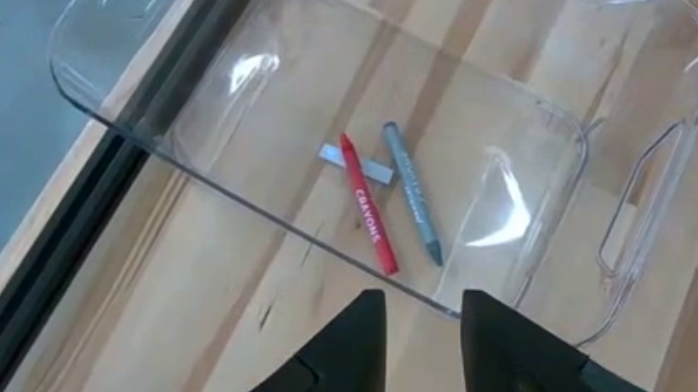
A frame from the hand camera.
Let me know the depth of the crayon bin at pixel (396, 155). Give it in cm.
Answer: 32.0 cm.
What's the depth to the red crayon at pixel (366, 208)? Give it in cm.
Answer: 31.0 cm.
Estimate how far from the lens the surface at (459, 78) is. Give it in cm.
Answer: 33.5 cm.
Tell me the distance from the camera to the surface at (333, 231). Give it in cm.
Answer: 31.1 cm.
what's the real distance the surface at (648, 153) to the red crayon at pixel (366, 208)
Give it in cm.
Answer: 17.6 cm.
